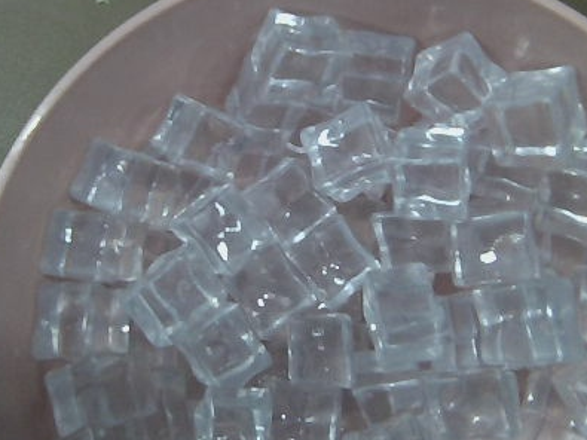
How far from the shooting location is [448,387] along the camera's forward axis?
215 mm

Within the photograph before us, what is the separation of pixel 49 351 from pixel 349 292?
0.302 ft

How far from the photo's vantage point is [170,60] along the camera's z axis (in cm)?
19.9

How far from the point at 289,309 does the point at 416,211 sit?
50 mm

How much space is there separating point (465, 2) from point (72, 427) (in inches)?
6.44

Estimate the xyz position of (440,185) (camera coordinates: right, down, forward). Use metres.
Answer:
(0.045, -0.011, 0.216)

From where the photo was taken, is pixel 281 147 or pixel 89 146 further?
pixel 281 147

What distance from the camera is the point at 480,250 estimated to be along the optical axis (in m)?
0.22

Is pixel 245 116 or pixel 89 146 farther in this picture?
pixel 245 116

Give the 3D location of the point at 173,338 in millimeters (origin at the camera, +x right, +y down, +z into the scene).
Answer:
(-36, 36, 208)

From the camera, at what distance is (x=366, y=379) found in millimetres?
217

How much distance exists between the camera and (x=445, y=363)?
21.7 cm

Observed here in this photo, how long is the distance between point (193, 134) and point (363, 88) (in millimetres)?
55

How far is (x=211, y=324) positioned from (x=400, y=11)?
0.11 m

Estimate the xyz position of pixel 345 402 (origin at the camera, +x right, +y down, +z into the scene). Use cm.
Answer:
(1.6, 5.6, 21.6)

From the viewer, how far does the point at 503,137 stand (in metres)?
0.21

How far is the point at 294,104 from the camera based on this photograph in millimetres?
214

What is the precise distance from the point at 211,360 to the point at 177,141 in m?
0.07

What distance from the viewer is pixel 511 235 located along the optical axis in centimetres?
21.4

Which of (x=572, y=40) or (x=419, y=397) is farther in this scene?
(x=419, y=397)

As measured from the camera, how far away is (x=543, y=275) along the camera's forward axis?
21.2 cm
